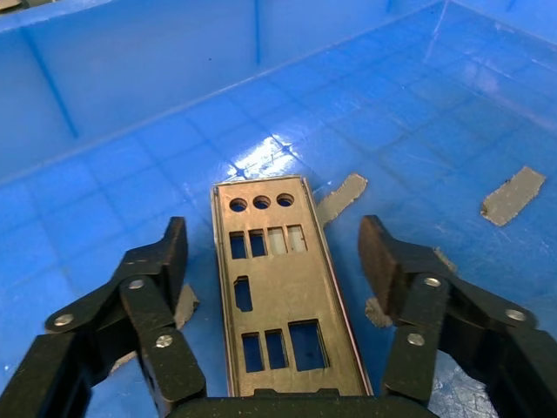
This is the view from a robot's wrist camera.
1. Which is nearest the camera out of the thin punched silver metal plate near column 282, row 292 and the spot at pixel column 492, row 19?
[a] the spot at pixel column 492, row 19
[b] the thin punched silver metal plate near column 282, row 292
[b]
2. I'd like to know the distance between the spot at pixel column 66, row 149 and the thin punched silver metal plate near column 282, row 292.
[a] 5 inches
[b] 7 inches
[b]
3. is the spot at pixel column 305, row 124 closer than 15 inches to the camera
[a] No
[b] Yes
[b]
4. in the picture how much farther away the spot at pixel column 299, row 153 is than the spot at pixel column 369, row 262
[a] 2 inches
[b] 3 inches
[b]
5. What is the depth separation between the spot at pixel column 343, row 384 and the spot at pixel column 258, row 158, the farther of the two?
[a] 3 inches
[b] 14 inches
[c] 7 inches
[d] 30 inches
[a]
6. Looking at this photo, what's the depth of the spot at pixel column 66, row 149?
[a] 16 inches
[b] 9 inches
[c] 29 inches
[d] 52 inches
[b]
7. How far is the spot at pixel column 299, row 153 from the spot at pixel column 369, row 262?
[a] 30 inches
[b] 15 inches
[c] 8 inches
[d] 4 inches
[d]
